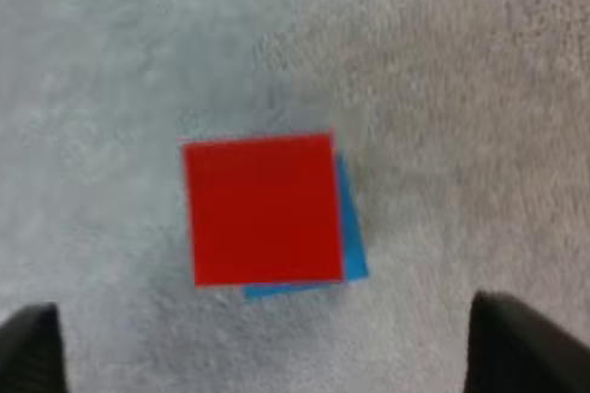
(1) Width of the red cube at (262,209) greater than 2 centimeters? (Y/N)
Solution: Y.
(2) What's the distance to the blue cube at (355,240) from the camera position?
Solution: Around 22.0 centimeters.
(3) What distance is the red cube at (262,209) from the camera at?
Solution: Around 18.0 centimeters.
